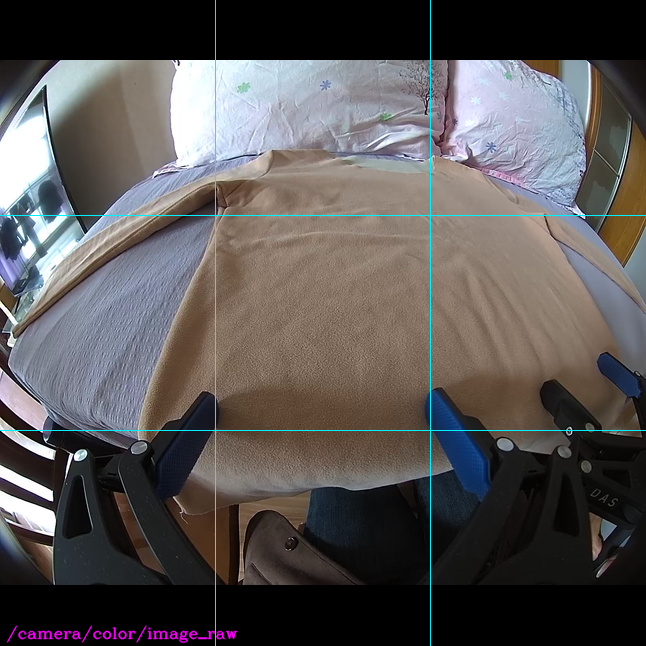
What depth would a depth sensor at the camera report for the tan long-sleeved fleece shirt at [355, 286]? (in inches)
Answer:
I'd say 6.0 inches.
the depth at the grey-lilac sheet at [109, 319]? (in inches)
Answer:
5.5 inches from the camera.
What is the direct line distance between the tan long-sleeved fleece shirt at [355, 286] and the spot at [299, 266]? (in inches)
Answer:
roughly 1.6 inches
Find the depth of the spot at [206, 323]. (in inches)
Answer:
Somewhere near 5.3 inches.
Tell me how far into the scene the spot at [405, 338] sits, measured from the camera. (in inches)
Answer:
The depth is 5.2 inches.
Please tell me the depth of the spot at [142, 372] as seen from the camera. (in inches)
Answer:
4.7 inches, roughly.
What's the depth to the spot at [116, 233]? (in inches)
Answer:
I'd say 8.5 inches.
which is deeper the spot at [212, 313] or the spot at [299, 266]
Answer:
My answer is the spot at [299, 266].
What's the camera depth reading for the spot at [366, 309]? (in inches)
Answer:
Depth: 5.6 inches.
